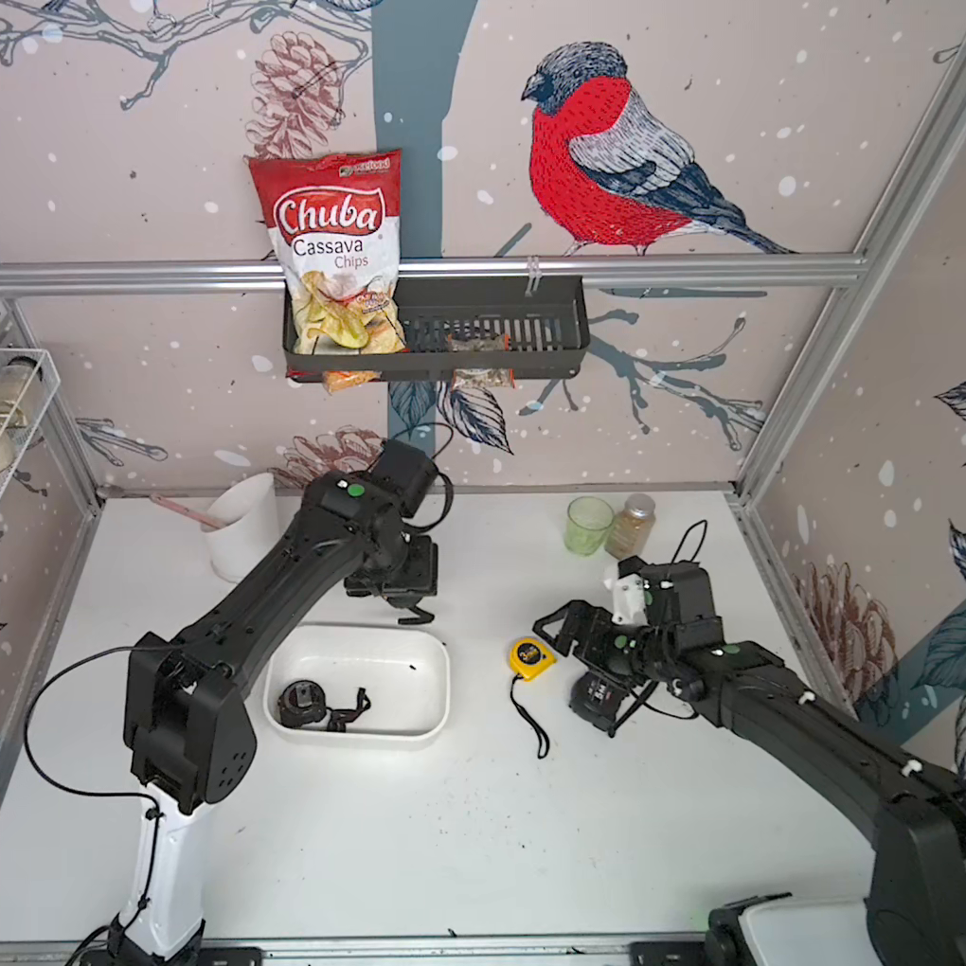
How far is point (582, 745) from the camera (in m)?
0.919
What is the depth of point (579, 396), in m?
1.176
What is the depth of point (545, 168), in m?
0.889
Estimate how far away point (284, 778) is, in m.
0.911
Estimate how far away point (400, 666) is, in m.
1.005
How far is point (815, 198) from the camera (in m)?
0.909
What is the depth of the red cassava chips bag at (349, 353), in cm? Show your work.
Opposite edges: (294, 352), (404, 354)
Actual size ≈ 14.6 cm
Size in pixels = sqrt((404 - 294)^2 + (354 - 352)^2) = 110 px
Focal length ≈ 690 px
Depth = focal length * actual size / size in pixels = 690 * 14.6 / 110 = 91.6 cm
